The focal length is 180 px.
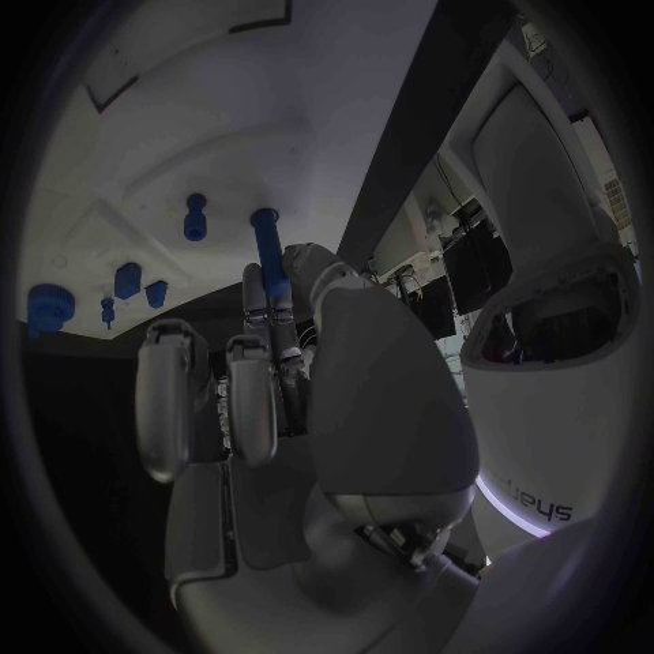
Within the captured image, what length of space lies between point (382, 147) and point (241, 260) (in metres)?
0.14

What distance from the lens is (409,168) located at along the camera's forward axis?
0.405 feet

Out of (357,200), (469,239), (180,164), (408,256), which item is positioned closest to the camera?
(180,164)

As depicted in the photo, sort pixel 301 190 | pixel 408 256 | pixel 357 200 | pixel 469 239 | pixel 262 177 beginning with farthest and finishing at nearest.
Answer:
pixel 408 256 > pixel 469 239 > pixel 357 200 > pixel 301 190 > pixel 262 177

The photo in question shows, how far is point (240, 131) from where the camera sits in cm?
6.3

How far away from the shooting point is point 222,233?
119 mm

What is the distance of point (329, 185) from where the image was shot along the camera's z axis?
122 millimetres

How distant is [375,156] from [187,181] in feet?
0.40

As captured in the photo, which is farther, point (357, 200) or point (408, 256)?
point (408, 256)

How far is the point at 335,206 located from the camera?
0.15m

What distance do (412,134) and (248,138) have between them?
107mm

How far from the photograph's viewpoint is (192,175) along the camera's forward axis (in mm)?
69

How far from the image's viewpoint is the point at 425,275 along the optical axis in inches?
41.94

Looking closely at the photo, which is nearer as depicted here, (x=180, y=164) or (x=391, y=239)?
(x=180, y=164)

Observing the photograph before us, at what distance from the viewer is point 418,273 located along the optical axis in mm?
1072

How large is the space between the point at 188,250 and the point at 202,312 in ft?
0.50

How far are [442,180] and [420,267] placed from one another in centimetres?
49.2

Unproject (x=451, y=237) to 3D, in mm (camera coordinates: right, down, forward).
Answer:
(705, -387, 807)

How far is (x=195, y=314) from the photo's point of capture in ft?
0.79

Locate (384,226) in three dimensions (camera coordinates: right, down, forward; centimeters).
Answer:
(8.0, -10.1, 21.1)

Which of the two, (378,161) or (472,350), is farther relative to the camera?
(472,350)

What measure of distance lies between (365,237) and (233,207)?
6.60 inches

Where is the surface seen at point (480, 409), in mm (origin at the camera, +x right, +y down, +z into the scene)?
(158, 67, 136)
